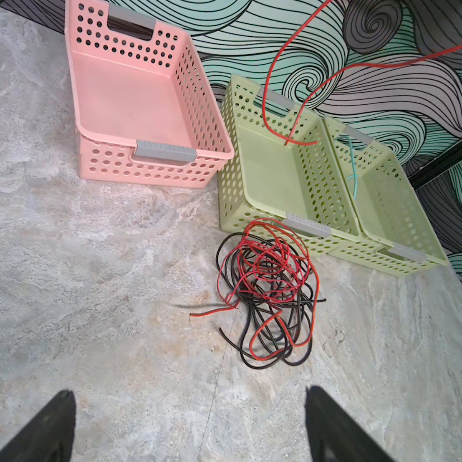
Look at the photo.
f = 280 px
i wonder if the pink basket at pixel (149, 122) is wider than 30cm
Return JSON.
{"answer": false}

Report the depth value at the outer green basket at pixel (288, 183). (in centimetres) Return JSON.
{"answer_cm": 56.1}

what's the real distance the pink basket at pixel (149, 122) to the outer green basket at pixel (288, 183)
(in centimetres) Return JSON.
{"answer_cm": 29.0}

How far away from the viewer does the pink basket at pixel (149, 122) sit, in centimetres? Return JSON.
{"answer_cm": 47.8}

